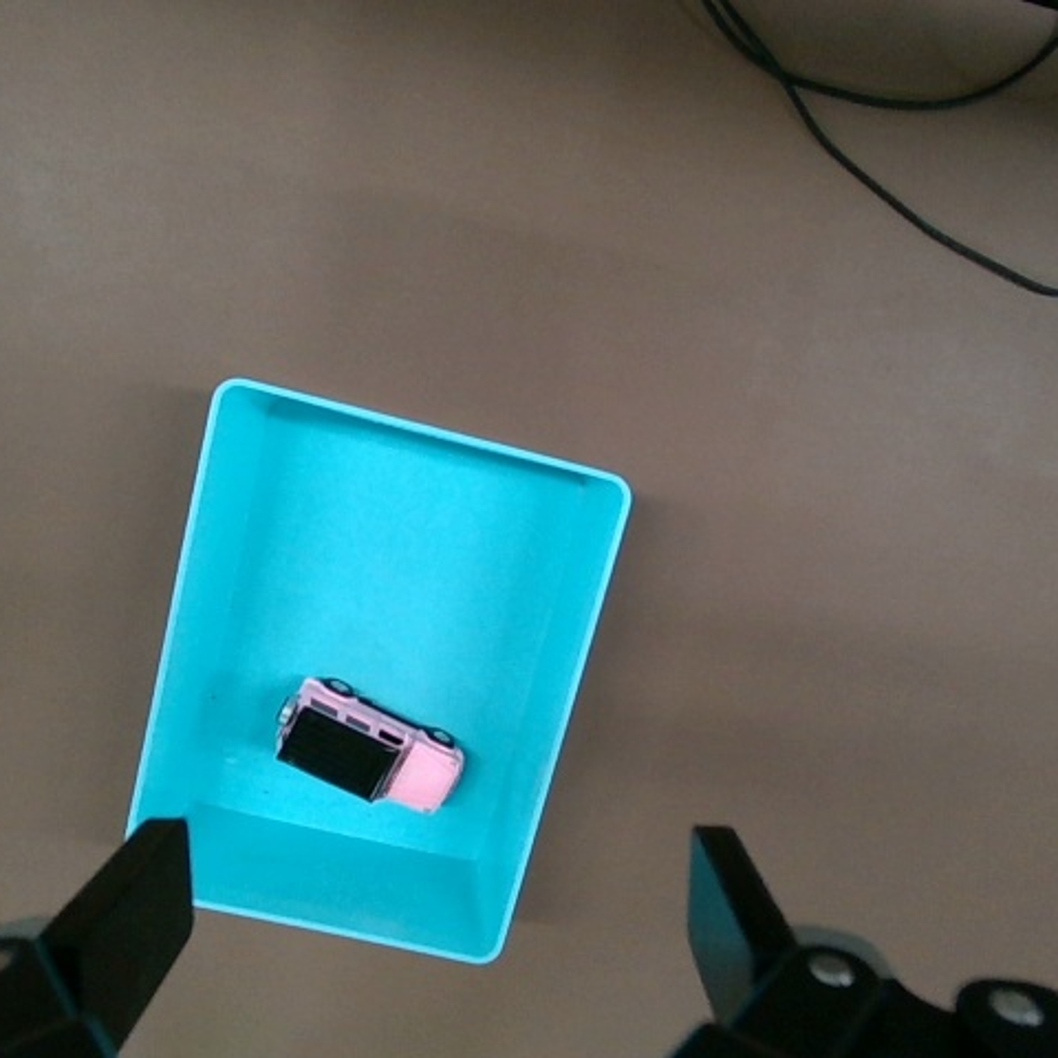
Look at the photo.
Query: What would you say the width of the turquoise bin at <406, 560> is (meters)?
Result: 0.241 m
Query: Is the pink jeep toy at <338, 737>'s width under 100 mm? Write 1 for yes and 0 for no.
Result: 1
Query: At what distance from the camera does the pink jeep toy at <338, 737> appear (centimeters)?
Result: 55.1 cm
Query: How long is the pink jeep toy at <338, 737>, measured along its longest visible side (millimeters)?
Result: 127 mm
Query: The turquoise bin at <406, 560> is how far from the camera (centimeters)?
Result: 58.7 cm
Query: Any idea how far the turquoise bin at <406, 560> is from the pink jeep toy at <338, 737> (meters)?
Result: 0.125 m
